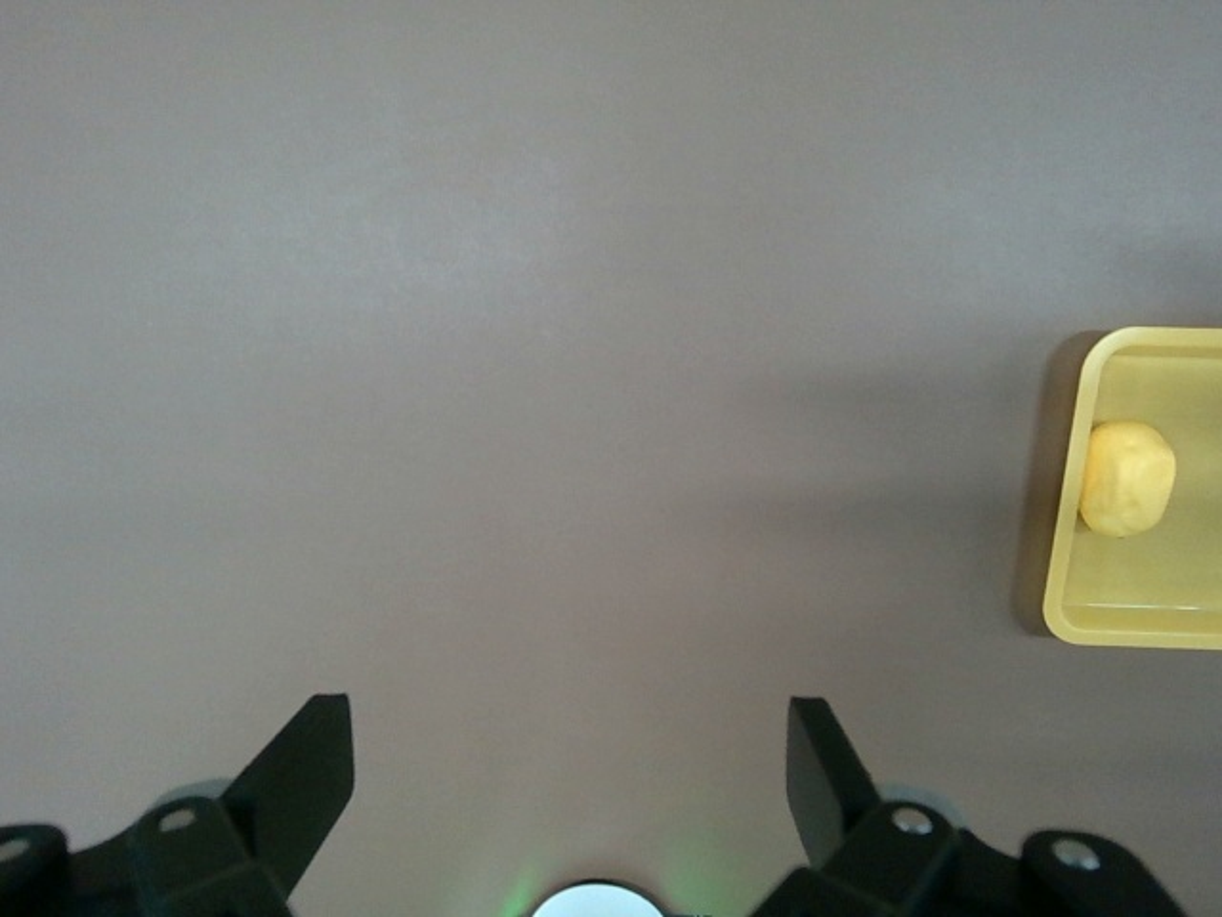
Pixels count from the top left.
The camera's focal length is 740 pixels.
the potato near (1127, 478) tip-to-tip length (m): 0.09
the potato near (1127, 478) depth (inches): 22
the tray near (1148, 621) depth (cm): 62
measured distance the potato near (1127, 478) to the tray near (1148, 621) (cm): 14
